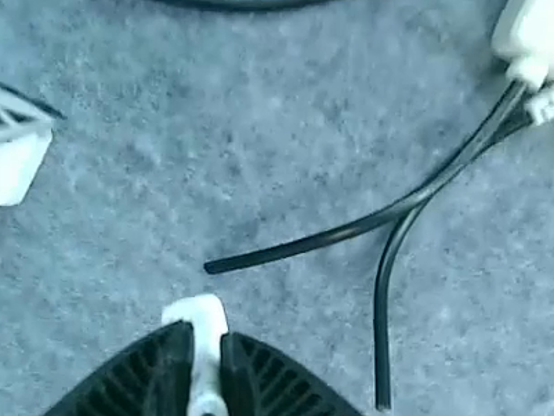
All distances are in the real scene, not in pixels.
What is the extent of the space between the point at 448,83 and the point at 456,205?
1.64 inches

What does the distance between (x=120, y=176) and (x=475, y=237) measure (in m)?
0.123

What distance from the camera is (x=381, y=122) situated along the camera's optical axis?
0.215 m

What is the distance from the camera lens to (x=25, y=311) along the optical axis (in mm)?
203

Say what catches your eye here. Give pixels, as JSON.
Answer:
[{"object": "small white two-prong plug", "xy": [195, 321]}]

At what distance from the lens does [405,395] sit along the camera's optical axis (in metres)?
0.216

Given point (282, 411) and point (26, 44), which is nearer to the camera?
point (282, 411)

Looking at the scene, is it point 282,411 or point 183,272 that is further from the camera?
point 183,272

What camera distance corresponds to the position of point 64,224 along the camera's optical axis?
204 mm

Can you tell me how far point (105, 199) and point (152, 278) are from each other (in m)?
0.031

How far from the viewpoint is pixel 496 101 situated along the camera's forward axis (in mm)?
219

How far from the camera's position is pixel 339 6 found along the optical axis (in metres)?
0.214

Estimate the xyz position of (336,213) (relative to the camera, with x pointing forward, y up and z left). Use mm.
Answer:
(214, -2, -20)

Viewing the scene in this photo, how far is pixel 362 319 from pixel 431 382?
33 millimetres

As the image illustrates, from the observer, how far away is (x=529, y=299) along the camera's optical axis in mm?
220

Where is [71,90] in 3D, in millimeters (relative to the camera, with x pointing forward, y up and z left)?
(204, 39, 68)

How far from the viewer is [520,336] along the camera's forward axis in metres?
0.220
